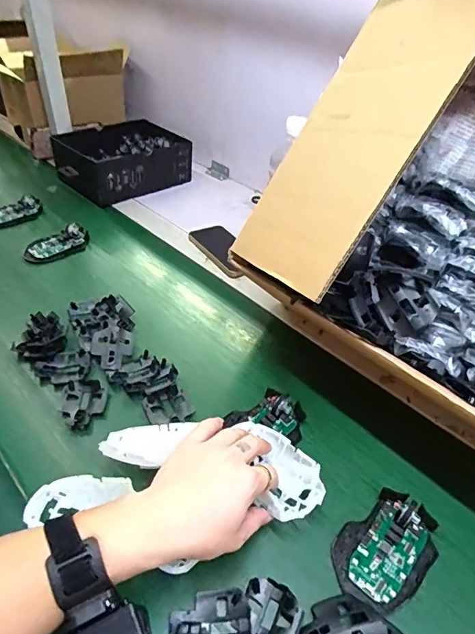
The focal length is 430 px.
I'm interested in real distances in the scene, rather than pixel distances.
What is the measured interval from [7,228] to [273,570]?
0.720 meters

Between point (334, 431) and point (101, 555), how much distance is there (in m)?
0.306

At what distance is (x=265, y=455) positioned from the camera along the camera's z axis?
44.4 centimetres

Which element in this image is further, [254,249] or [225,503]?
[254,249]

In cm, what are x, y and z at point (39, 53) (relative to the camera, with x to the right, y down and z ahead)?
(-36.3, -48.1, 79.9)

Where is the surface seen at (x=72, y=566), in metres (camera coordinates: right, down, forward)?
(-0.113, 0.171, 0.288)

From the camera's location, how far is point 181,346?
22.55 inches

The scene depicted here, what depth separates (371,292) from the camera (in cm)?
44.8

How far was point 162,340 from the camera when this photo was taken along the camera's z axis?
578 millimetres

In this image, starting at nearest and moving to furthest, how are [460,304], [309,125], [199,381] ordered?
1. [460,304]
2. [309,125]
3. [199,381]

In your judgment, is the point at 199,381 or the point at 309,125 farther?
the point at 199,381

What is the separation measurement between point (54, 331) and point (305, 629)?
0.438 meters

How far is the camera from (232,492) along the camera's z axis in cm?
34.2

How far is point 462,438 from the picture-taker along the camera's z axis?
0.509 m

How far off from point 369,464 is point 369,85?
39.1cm

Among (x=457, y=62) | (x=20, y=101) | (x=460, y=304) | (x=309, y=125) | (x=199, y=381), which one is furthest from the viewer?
(x=20, y=101)

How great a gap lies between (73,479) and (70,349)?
194 millimetres

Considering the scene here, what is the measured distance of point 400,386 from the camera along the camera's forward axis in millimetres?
554

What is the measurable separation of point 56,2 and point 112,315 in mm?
688

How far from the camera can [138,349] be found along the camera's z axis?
0.568 metres

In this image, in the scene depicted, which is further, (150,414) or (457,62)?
(150,414)

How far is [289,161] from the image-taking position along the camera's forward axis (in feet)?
1.591

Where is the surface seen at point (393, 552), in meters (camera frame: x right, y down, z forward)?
(0.143, 0.216, 0.397)
